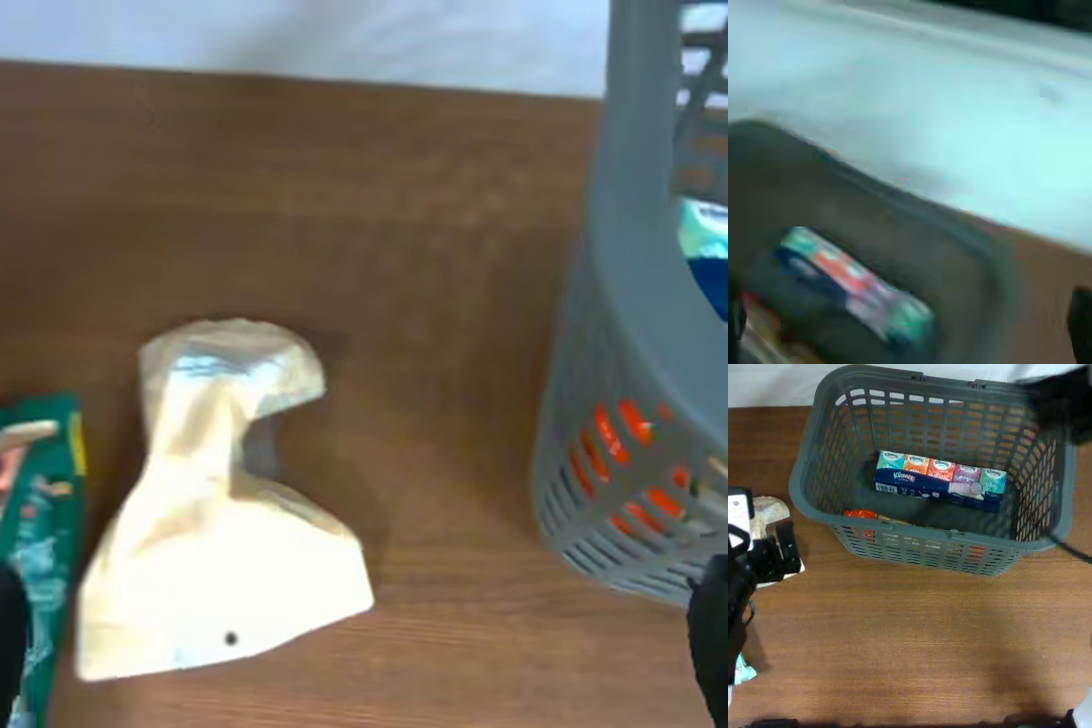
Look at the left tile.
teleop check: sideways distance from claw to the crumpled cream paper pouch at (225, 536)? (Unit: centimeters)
Left by 7.6 centimeters.

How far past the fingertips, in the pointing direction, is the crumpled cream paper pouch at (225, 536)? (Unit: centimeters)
Roughly 18.7 centimeters.

